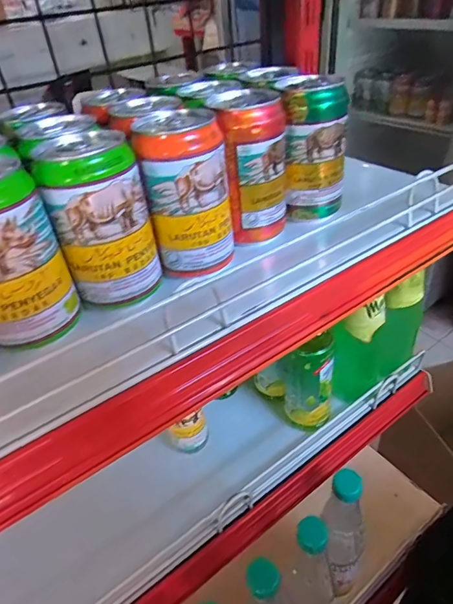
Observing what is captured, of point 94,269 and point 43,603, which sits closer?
point 94,269

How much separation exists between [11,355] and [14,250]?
0.085 metres

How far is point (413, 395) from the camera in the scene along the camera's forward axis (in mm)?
558

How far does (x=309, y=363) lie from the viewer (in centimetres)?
42.9

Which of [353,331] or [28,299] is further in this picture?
[353,331]

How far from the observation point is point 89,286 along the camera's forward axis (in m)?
0.291

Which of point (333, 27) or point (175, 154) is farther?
point (333, 27)

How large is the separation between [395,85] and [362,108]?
0.115 meters

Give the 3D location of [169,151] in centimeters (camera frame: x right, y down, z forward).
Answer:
(-3.8, -10.1, 28.0)

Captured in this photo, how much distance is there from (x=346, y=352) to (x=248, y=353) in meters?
0.204

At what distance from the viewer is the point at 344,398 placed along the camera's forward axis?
1.713 feet

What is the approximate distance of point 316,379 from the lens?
17.64 inches

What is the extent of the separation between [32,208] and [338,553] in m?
0.527

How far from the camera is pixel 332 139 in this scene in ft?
1.132

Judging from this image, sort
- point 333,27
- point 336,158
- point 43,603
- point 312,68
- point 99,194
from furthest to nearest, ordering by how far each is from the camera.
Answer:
point 333,27
point 312,68
point 43,603
point 336,158
point 99,194

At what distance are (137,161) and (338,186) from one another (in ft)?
0.617

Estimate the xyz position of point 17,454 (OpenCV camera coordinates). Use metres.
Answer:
(-0.140, 0.103, 0.280)

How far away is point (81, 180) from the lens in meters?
0.261

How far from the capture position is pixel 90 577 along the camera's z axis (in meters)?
0.440

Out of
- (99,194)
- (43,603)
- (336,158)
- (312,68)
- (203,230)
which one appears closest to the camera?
(99,194)

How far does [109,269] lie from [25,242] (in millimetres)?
56

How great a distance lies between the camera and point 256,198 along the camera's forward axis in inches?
13.23

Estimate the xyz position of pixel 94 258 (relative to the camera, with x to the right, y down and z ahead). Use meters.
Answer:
(-0.088, -0.029, 0.278)
